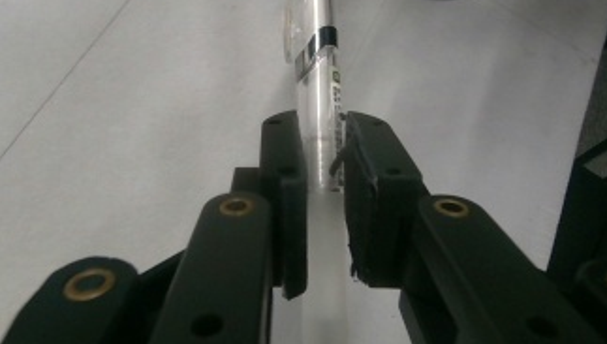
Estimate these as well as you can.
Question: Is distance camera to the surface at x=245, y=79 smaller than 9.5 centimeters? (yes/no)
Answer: no

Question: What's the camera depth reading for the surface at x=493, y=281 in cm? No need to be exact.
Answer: 6

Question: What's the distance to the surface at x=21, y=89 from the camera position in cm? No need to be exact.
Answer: 14

